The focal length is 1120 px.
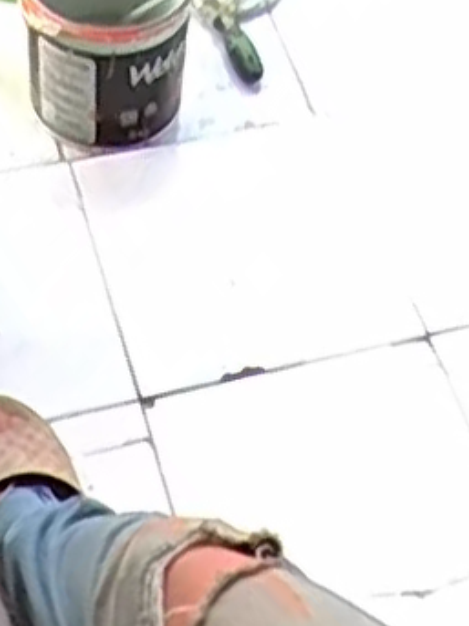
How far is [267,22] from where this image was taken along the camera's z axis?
144.6 cm

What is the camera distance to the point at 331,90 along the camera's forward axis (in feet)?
4.667

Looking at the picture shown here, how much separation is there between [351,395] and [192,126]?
427 millimetres

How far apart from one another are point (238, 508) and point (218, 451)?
0.194ft

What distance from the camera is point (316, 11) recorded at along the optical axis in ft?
4.820

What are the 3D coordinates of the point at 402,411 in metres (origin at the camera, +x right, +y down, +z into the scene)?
(0.160, 0.094, 1.081)

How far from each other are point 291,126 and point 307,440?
1.573 ft

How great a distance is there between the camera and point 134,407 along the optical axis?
3.480ft

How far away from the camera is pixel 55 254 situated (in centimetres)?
119.7

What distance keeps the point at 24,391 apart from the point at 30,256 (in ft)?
0.719

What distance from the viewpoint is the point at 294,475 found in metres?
1.032

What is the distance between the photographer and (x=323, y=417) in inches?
41.95

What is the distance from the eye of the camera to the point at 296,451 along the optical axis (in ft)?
3.432

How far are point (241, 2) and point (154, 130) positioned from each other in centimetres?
26.9

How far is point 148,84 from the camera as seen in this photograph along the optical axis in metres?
1.241

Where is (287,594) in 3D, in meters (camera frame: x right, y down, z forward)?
(0.023, 0.125, 0.502)

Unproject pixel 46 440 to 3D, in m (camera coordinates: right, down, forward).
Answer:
(-0.168, 0.114, 0.993)

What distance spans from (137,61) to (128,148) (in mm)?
109
